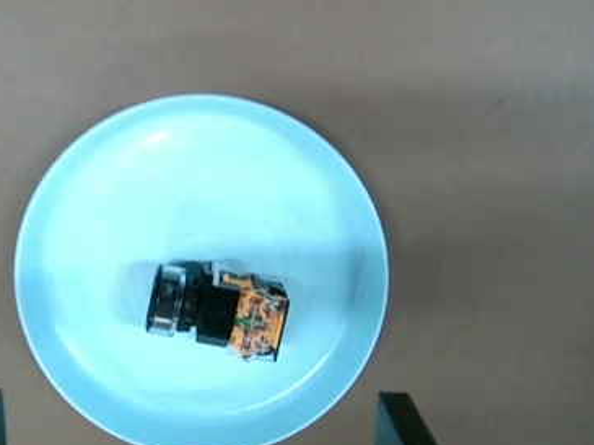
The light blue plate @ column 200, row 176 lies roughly 6.7 inches from the fingertips.
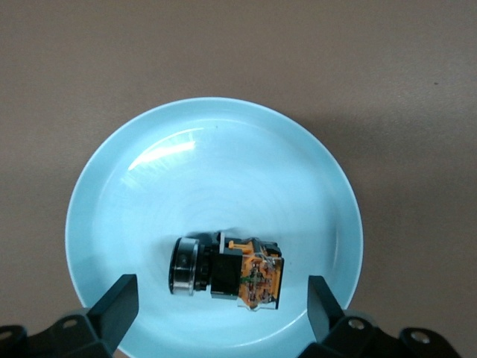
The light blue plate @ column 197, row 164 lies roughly 3.1 inches from the fingertips.
